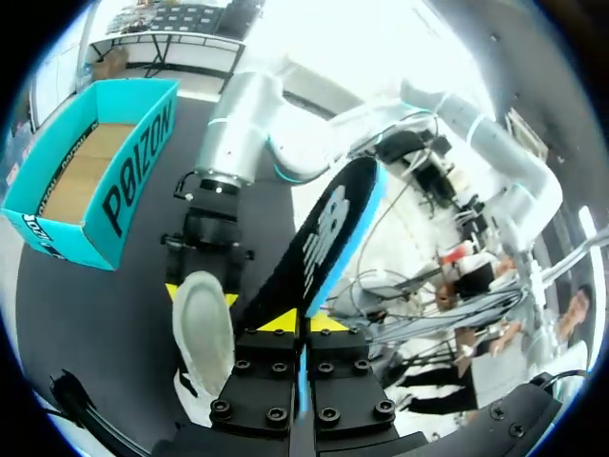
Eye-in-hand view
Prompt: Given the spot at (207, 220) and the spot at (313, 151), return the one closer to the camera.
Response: The spot at (207, 220).

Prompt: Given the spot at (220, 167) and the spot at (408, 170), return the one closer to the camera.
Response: The spot at (220, 167).

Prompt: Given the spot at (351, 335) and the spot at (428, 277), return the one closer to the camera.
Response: The spot at (351, 335).

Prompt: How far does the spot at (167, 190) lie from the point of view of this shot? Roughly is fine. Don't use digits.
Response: Three hundred fifty-two millimetres.

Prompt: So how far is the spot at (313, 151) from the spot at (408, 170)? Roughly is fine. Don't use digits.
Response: Three thousand eight hundred eighty-four millimetres.

